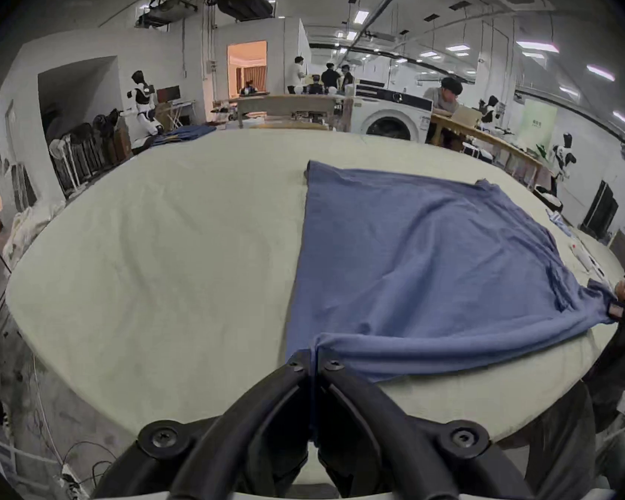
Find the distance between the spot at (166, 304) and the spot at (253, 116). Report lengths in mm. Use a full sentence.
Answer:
The actual distance between the spot at (166, 304) and the spot at (253, 116) is close to 3953 millimetres.
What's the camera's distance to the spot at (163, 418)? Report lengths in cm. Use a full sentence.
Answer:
The spot at (163, 418) sits 10.3 centimetres from the camera.
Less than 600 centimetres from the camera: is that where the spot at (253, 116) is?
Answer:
yep
